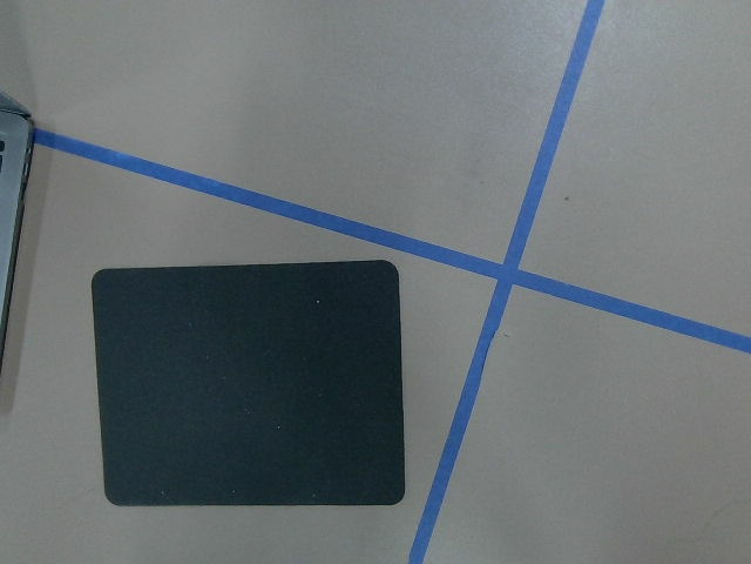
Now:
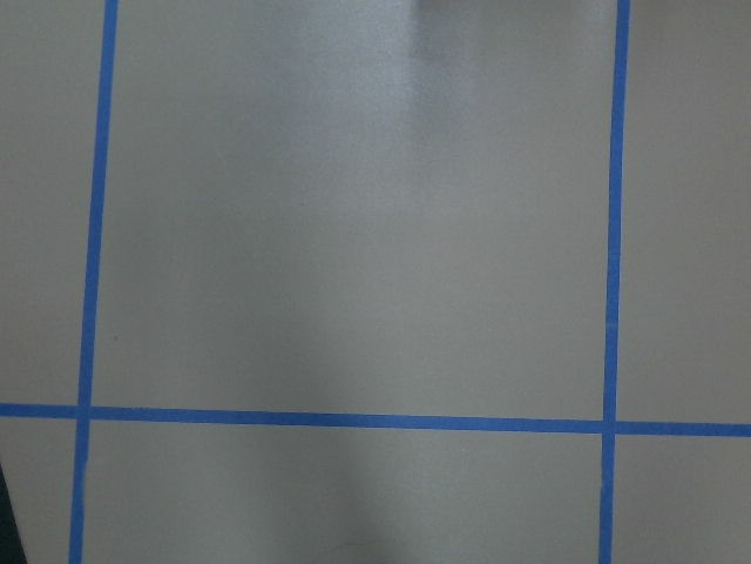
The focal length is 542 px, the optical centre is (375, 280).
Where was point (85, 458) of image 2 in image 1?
[495, 325]
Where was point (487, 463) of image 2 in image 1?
out of view
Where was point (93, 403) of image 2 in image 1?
[521, 267]
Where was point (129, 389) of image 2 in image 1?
[566, 261]
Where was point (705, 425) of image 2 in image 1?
out of view
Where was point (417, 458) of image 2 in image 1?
out of view
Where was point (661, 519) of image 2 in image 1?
out of view
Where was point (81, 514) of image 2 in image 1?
[474, 383]
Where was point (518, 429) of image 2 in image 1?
out of view
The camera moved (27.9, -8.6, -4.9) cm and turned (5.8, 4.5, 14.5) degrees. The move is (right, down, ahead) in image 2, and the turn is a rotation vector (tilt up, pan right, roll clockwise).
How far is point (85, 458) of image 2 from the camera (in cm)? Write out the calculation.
Same point in image 1: (495, 325)
Lens distortion: small
Corrected for the turn = (495, 325) rotated by (-5.8, -4.5, -14.5) degrees = (467, 353)
Shift in x = 467 - 85 = 382 px
Pixels from centre = 467 - 375 = 92 px
Depth = (focal length * move right - pixels from centre * move ahead) / shift = (542 * 27.9 - 92 * (-4.9)) / 382 = (15121.8 - (-450.8)) / 382 = 15572.6 / 382 = 40.8 cm
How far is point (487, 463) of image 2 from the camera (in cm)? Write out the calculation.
Same point in image 1: out of view, so can't triangulate
Estimated depth: about 41.5 cm
